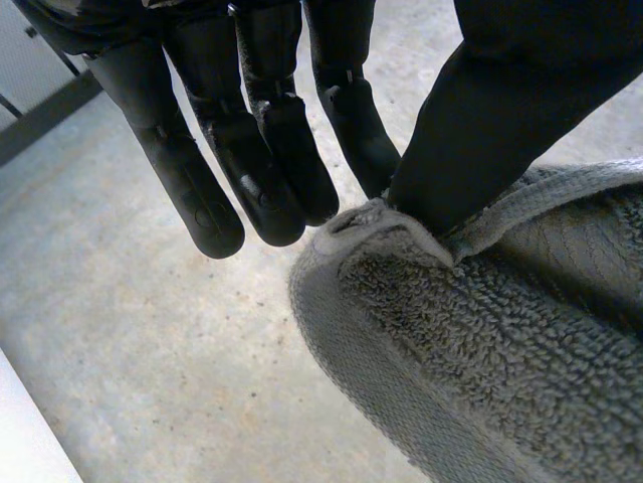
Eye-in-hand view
**What's farther from the viewpoint: the point at (x=345, y=433) or the point at (x=357, y=196)?**
point at (x=357, y=196)

**Work out how far the point at (x=391, y=458) is from the camera's viewpoint. Use centimeters.**
61

**Figure out whether the point at (x=352, y=203) or the point at (x=278, y=399) is nearer the camera.**
point at (x=278, y=399)

**Straight-line distance, the point at (x=391, y=458) to the point at (x=75, y=229)? Use centimeters.**
88

